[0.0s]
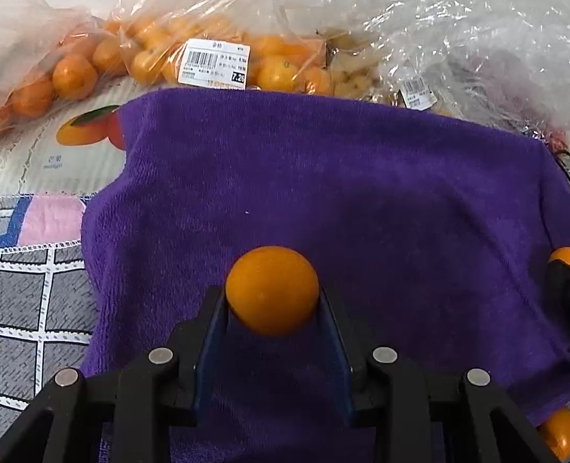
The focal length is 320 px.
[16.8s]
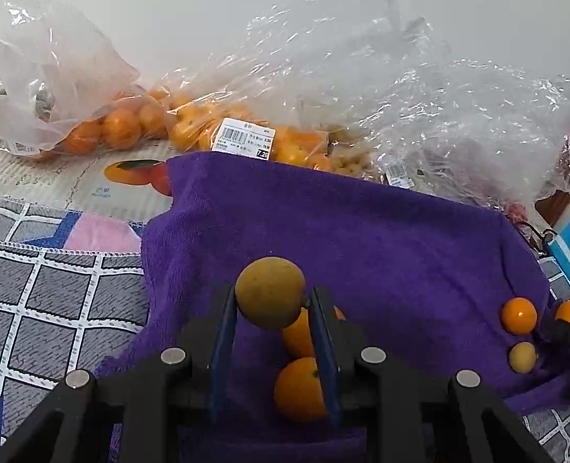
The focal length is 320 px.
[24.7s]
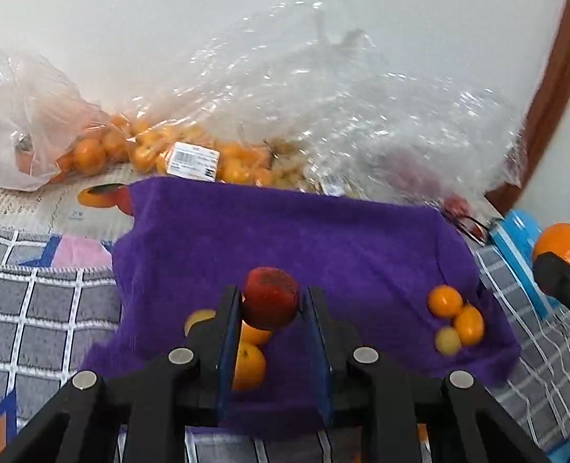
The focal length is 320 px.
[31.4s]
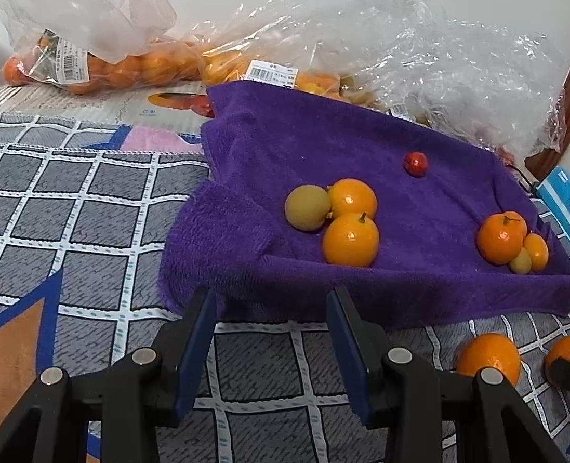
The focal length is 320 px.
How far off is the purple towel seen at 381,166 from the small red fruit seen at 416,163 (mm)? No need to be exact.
Roughly 36 mm
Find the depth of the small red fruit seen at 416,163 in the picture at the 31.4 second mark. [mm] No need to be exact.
Roughly 286 mm
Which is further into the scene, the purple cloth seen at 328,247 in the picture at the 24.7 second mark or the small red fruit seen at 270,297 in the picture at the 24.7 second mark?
The purple cloth
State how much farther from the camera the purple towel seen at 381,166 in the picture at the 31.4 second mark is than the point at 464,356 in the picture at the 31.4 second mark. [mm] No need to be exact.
Roughly 143 mm
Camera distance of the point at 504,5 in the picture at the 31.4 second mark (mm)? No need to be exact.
Roughly 336 mm
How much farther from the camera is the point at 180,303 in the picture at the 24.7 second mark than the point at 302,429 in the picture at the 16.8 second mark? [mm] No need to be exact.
79 mm
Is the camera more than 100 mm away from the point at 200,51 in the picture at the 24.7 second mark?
Yes
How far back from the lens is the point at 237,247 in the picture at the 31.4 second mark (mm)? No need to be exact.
Roughly 125 mm
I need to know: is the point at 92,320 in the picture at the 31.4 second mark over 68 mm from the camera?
Yes
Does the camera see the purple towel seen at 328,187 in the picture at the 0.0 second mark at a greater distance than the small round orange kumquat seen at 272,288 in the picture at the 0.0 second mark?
Yes
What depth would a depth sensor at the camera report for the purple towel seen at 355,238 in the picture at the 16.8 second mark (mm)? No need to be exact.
Roughly 258 mm
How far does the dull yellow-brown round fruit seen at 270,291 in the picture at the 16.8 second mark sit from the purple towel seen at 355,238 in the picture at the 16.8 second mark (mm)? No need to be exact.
Roughly 164 mm
